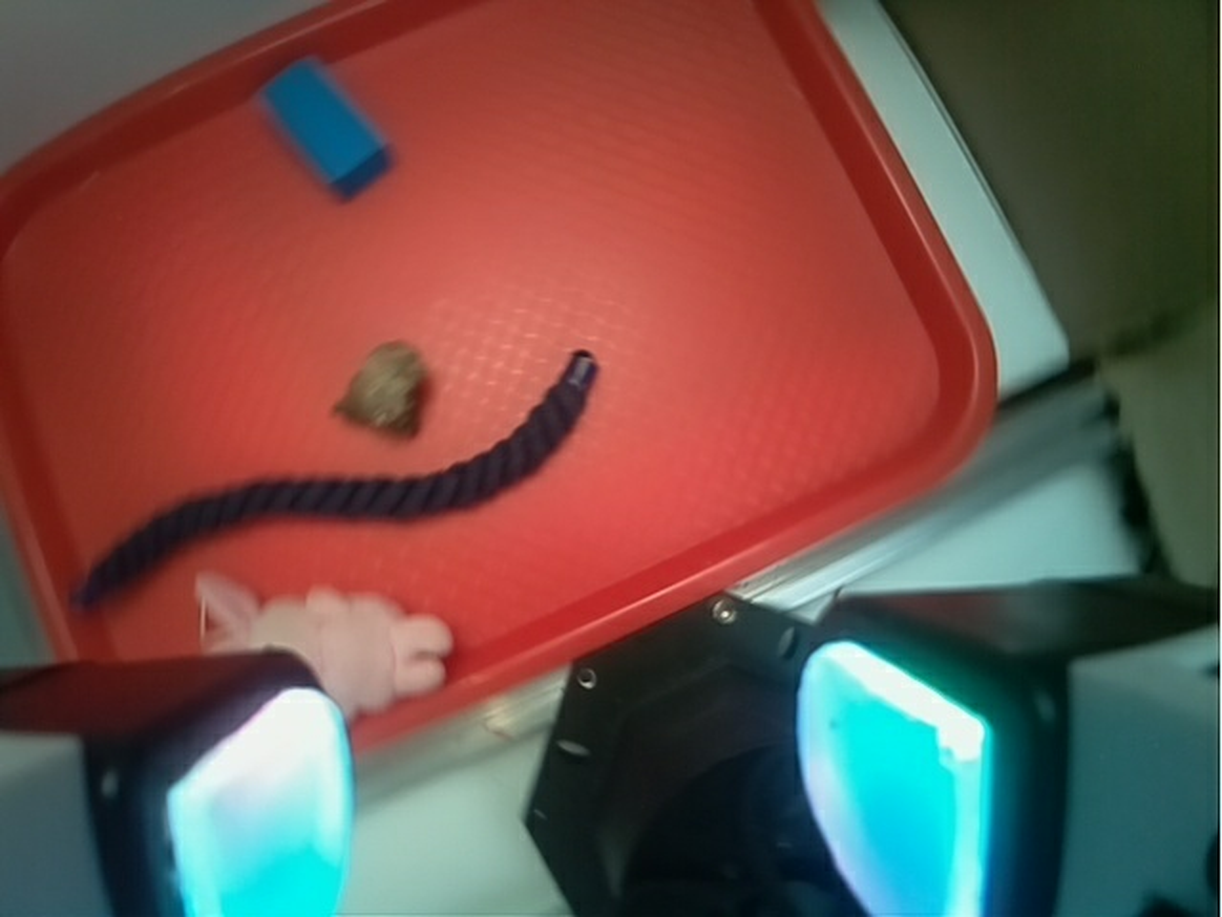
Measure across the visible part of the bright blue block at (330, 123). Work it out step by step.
True size ≈ 3.1 cm
Edge pixels: (298, 150), (351, 107)
Size in pixels = √((351 - 298)² + (150 - 107)²) = 68 px
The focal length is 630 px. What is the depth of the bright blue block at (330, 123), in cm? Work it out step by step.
Distance = focal length × true size / size in pixels = 630 × 3.1 / 68 = 28.7 cm
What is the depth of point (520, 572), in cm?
26.2
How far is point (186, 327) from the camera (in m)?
0.272
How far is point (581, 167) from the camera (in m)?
0.276
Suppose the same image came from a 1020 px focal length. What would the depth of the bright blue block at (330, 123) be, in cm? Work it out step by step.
Distance = focal length × true size / size in pixels = 1020 × 3.1 / 68 = 46.5 cm
